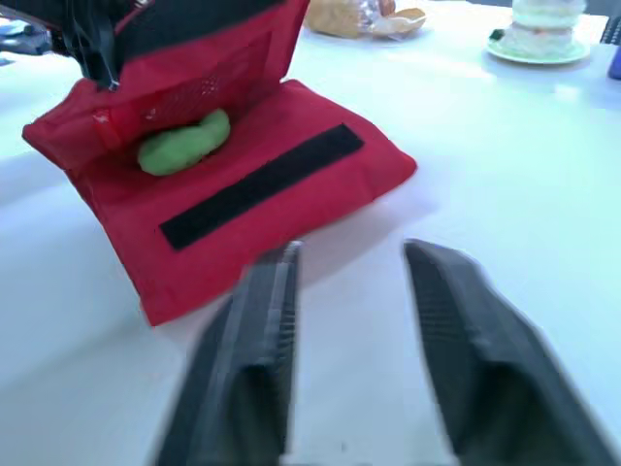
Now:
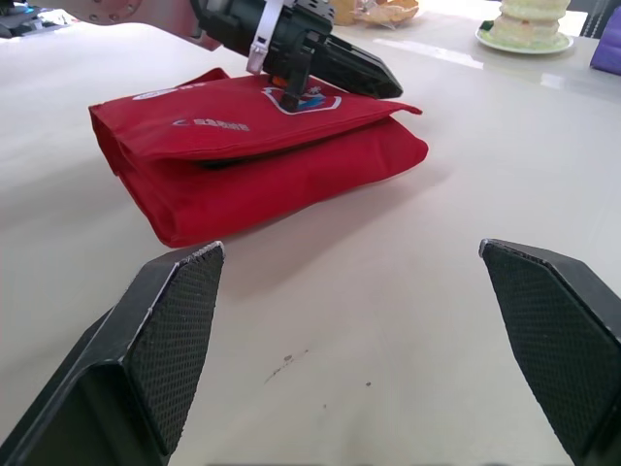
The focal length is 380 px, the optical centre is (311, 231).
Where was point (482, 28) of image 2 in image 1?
[492, 38]
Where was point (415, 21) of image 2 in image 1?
[423, 32]
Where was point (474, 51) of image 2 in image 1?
[483, 63]
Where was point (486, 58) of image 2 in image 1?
[495, 70]
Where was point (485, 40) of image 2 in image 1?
[495, 50]
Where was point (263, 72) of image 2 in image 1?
moved
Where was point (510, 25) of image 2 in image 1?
[521, 35]
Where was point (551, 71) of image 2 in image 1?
[565, 81]
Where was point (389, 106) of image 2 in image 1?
moved
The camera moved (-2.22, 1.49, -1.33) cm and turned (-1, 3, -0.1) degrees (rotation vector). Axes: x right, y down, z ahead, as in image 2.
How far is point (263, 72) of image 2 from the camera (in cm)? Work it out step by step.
Same point in image 1: it moved, so can't triangulate
Estimated depth ≈ 29.1 cm
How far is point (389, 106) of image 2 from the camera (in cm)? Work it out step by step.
Same point in image 1: it moved, so can't triangulate
Estimated depth ≈ 25.5 cm
